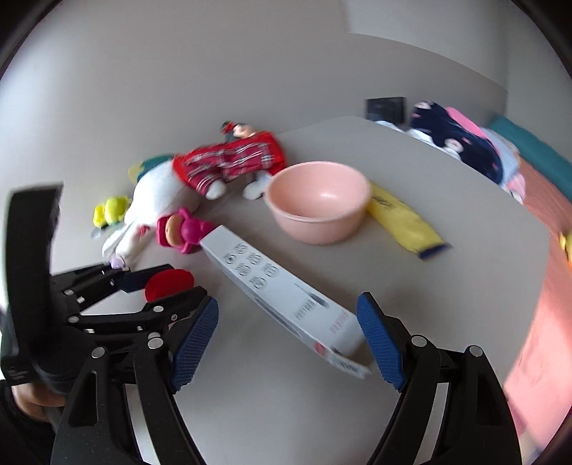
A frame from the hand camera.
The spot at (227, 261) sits 15.9 cm from the camera.
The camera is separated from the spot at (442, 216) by 19.0 cm.
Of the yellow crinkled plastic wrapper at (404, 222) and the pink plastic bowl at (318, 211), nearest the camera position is the yellow crinkled plastic wrapper.
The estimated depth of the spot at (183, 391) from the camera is 11.6 cm.
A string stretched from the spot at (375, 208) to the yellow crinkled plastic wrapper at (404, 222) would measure 3.4 cm.
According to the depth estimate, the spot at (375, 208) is 19.2 cm from the camera.
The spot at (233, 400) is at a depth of 11.2 cm.
